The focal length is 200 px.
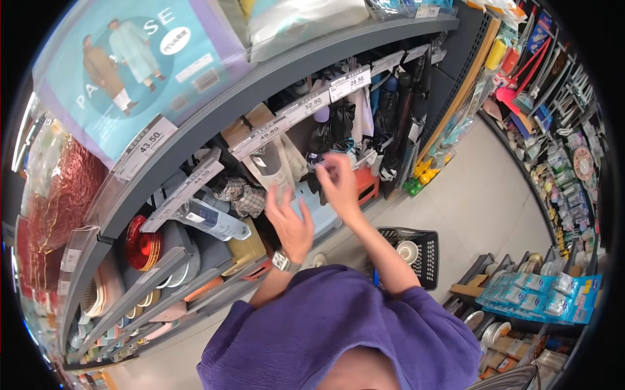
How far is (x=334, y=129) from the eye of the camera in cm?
51.3

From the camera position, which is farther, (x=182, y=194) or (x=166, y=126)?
(x=182, y=194)

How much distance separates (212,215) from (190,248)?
111 millimetres

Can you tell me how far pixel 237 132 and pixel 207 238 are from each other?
45.6 centimetres

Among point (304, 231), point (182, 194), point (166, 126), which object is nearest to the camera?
point (166, 126)

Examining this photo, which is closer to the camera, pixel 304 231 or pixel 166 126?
pixel 166 126

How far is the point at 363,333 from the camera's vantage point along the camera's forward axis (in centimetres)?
21.3

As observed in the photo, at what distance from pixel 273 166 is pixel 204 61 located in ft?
1.016

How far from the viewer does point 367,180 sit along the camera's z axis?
1106 millimetres

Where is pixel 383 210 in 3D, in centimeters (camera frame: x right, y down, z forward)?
(65.0, 6.9, 164.3)

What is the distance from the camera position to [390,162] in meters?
0.847

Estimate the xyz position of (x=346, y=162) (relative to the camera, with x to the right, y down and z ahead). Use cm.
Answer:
(8.4, -8.9, 43.1)

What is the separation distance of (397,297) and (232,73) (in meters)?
0.483

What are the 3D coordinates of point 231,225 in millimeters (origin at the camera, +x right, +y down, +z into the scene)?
(-212, 63, 524)

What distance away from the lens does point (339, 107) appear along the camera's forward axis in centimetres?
46.8

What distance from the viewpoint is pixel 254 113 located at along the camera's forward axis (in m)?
0.363

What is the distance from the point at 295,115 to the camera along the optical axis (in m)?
0.307

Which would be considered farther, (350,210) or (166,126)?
(350,210)

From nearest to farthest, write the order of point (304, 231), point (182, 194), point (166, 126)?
point (166, 126) → point (182, 194) → point (304, 231)

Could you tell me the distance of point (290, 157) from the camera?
0.512 m

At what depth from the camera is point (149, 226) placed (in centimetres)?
27.2

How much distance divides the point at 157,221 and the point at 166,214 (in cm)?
2.4

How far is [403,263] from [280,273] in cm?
28.3
